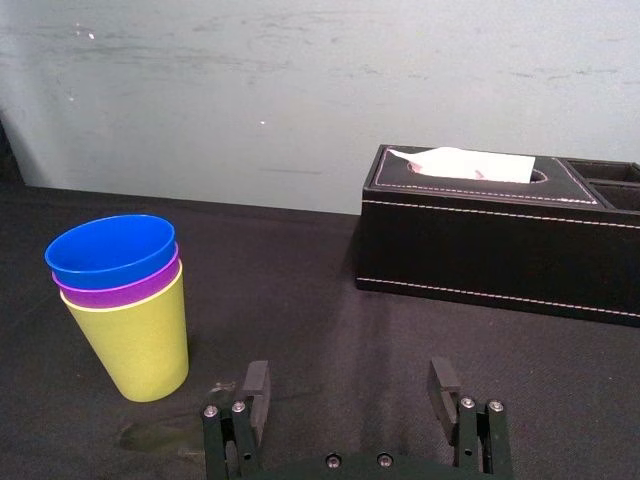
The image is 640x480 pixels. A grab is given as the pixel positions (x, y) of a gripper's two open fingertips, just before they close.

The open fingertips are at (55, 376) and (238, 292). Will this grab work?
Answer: No

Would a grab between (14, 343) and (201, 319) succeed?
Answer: No

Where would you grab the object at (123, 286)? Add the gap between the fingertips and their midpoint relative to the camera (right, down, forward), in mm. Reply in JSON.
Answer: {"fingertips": [[39, 310], [200, 264]], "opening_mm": 84, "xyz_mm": [-110, 22, 220]}

